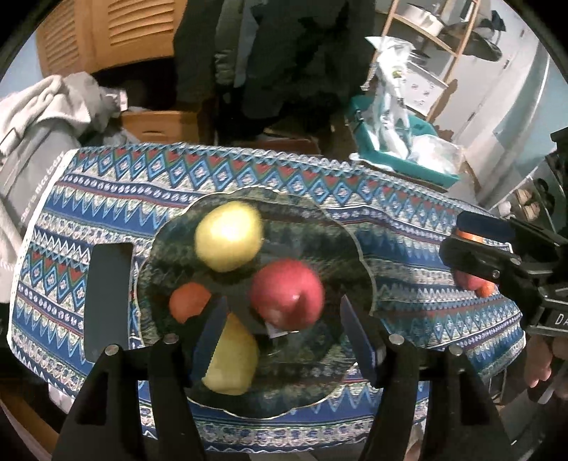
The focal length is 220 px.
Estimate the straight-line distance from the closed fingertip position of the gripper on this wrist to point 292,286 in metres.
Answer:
0.053

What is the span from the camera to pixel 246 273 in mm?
250

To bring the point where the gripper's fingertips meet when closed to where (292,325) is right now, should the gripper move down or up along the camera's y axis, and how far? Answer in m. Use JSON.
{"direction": "down", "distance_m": 0.043}

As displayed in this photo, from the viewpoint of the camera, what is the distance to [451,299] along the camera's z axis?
28.8 centimetres

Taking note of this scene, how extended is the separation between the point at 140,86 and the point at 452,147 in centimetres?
104.7

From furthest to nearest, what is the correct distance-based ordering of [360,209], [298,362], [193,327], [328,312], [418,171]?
1. [418,171]
2. [360,209]
3. [328,312]
4. [298,362]
5. [193,327]

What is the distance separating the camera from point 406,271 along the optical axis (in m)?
0.277

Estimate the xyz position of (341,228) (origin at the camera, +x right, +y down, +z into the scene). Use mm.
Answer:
(66, -12, 239)

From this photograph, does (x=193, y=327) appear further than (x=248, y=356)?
No

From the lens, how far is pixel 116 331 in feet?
0.590

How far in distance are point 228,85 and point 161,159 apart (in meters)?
0.284

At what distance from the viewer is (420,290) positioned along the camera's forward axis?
274 mm

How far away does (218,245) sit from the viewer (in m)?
0.206

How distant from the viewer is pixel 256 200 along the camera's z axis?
0.260 m

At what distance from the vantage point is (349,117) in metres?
0.499

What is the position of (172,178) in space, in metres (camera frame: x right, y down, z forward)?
(-0.159, -0.088, 0.277)

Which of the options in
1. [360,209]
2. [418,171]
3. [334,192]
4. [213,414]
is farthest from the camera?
[418,171]

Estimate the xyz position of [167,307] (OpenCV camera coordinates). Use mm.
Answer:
(-133, 79, 217)

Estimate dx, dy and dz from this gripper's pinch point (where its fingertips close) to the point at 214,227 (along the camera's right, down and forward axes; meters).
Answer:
(-0.066, -0.046, 0.075)

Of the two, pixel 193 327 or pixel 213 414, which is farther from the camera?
pixel 213 414

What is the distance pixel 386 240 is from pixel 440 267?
0.477 feet

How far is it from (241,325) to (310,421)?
0.442ft

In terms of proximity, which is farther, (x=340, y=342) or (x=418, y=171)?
(x=418, y=171)

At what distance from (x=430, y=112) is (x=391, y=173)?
0.423 meters

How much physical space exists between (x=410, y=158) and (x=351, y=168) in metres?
0.300

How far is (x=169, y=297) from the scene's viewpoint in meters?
0.223

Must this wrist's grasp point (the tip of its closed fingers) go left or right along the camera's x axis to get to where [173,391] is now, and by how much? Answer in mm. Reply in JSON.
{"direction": "left", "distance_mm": 32}
